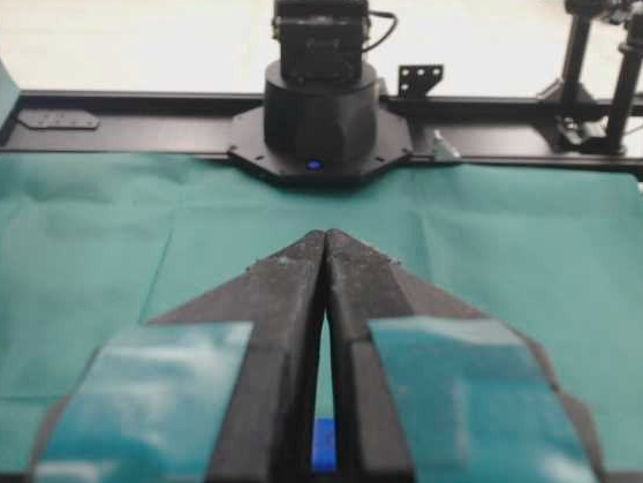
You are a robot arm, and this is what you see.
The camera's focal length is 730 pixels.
[request] What is the distance between the camera and the spot at (588, 2)? Say it as you would aloud.
[reply] fifty-seven centimetres
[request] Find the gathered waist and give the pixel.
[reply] no gathered waist in this image
[request] Compute the depth of the black rail seen at (106, 103) in camera coordinates. Say it as you would aloud.
[reply] ninety-two centimetres
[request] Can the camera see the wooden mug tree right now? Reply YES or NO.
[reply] NO
